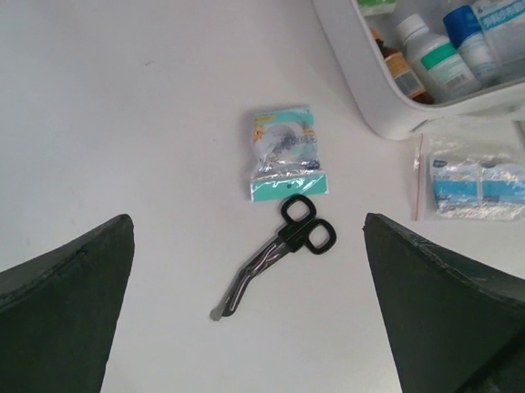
Along the gripper's pointing direction, how far is the fingertip plane from the brown bottle? Tell me briefly.
About 0.225 meters.
The gripper tips — how far from the teal tape packet located at x=287, y=175? Answer in a sentence.
It's 0.245 meters.
Does the brown bottle lie left or right of the jaws? Tell me briefly.
Right, judging by the image.
